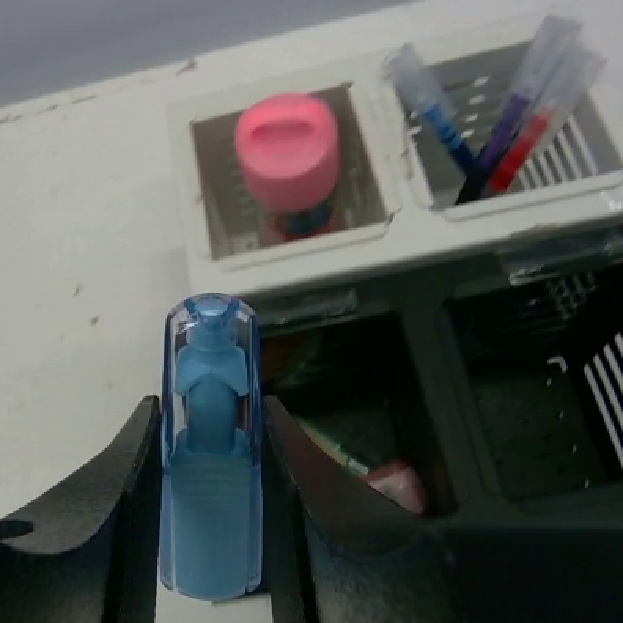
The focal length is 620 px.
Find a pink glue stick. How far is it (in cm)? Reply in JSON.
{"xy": [288, 153], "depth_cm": 24.6}
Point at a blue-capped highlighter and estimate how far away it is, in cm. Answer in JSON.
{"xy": [210, 474], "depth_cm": 13.2}
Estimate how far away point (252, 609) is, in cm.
32.1
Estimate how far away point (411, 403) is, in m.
0.247
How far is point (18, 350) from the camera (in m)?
0.409
